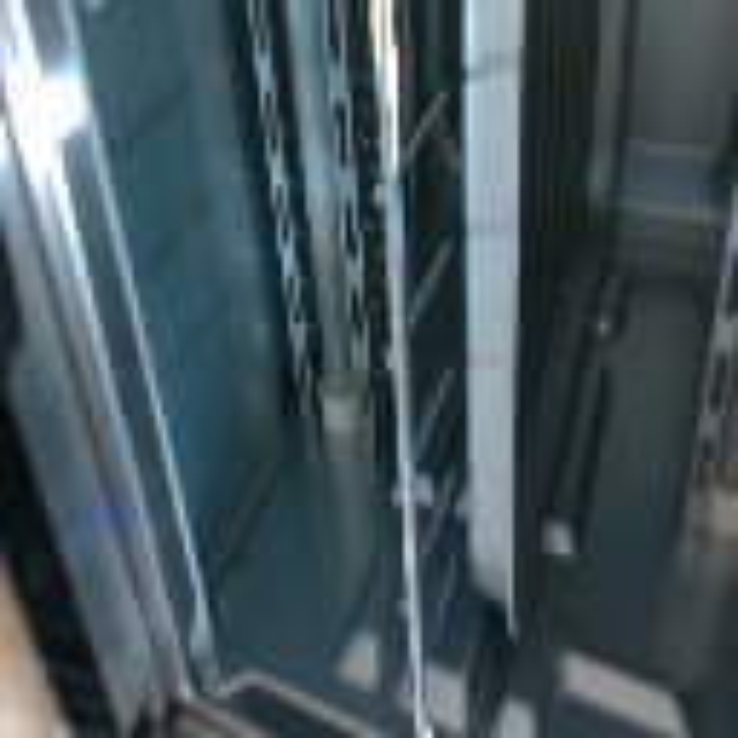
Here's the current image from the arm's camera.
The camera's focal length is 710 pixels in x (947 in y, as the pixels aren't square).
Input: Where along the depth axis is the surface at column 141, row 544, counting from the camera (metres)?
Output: 0.179 metres
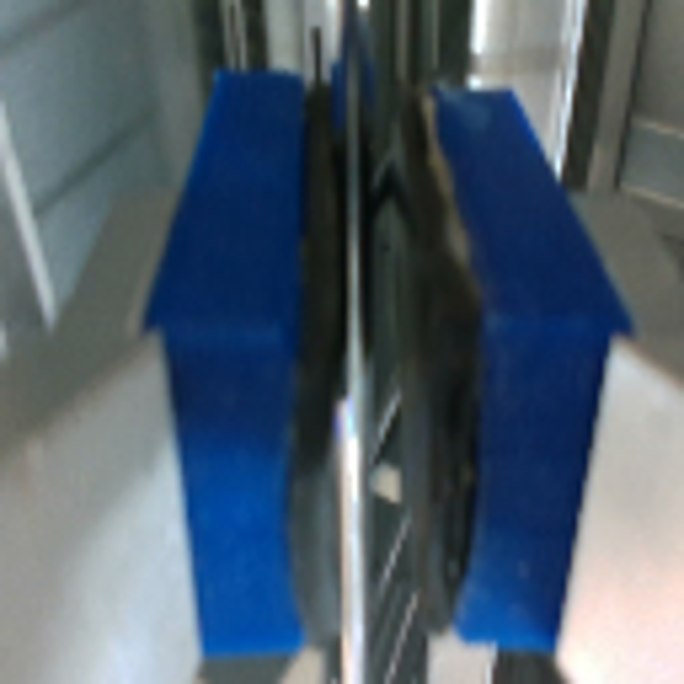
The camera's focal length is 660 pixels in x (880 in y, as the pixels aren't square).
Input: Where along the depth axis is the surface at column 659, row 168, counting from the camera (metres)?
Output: 0.276 metres
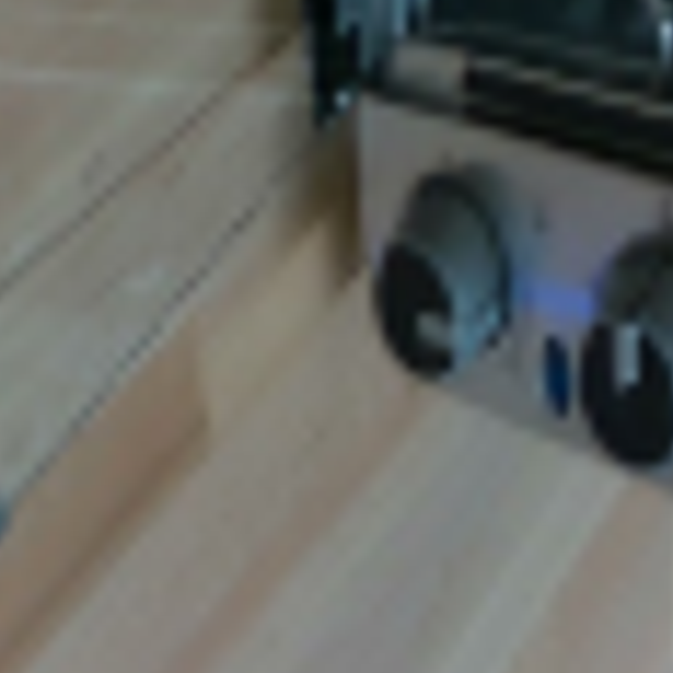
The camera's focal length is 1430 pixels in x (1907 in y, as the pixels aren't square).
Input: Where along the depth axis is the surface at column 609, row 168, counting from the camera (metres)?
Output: 0.367 metres
